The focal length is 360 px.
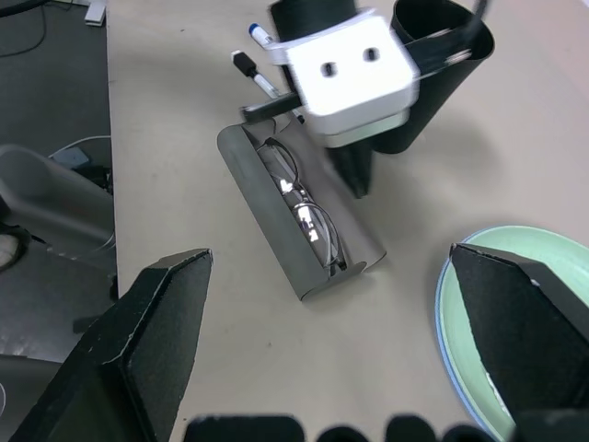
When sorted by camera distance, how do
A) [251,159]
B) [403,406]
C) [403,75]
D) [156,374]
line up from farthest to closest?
[251,159]
[403,406]
[403,75]
[156,374]

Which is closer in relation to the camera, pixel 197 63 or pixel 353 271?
pixel 353 271

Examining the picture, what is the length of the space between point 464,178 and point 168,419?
1.134ft

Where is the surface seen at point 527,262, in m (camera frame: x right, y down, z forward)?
(0.052, 0.009, 0.078)

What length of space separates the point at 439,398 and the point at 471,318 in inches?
7.05

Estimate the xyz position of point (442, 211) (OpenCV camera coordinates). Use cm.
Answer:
(13.6, -0.8, 32.0)

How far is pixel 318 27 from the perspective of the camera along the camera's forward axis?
16.7 cm

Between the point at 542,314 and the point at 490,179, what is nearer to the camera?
the point at 542,314

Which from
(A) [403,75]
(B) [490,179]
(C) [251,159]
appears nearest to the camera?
(A) [403,75]

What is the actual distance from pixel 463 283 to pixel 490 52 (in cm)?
23.0

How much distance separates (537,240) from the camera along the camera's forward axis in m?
0.30

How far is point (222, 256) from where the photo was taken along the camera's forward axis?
0.858 ft

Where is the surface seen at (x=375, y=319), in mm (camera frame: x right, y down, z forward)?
(62, 71, 258)

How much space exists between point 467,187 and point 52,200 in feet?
1.45

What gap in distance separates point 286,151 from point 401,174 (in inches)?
4.45

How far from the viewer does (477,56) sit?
26.5 cm

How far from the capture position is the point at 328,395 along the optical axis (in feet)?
0.75

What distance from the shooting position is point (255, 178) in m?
0.28

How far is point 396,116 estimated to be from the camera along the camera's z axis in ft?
0.52

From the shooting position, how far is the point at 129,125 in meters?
0.31

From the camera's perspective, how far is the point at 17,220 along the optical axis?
1.263 ft

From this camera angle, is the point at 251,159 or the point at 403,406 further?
the point at 251,159

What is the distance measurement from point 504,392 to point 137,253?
23.4 centimetres
